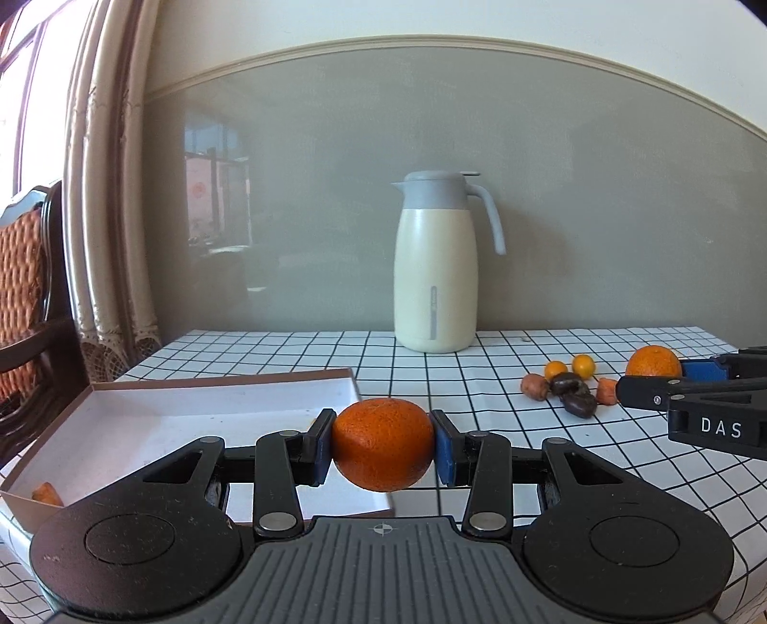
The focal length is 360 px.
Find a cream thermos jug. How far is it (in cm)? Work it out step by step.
Position in the image: (435, 254)
Opposite edges: (449, 171), (450, 351)
Size in pixels = sqrt((450 - 449)**2 + (351 - 171)**2) = 180 px
Real size ~ 27.0 cm
Depth = focal length * real size / size in pixels = 360 * 27.0 / 180 = 54.0 cm
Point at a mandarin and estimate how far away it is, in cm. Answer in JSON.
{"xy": [382, 438], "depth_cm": 11.8}
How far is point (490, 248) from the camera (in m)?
0.621
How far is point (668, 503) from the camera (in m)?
0.053
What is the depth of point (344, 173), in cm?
60.3
